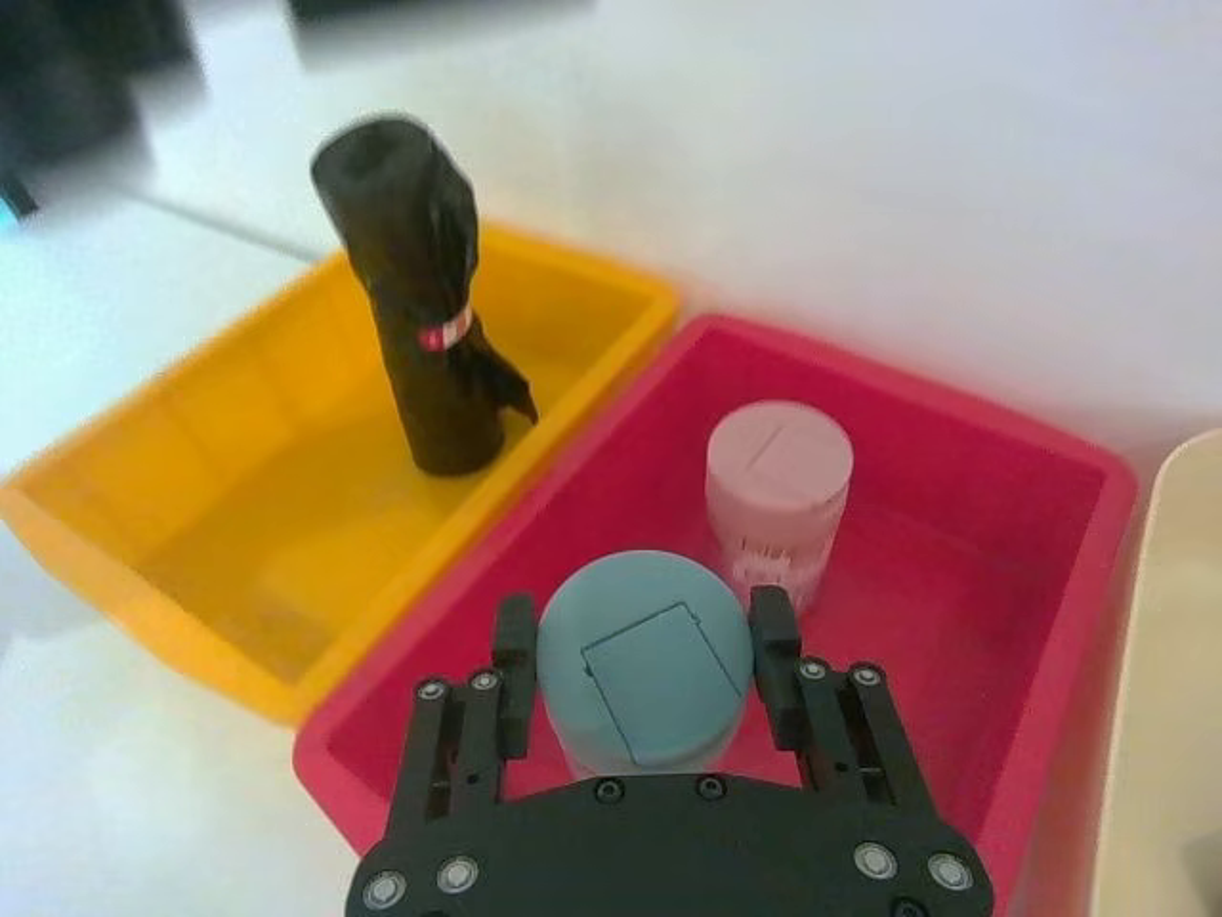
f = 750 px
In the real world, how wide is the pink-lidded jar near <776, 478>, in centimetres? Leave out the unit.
5
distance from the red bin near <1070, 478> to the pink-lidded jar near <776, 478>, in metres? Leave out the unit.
0.11
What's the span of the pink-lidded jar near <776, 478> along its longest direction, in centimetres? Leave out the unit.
7
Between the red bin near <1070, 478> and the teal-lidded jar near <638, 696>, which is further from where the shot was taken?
red bin
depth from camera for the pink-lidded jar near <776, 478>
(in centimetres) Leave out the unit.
25
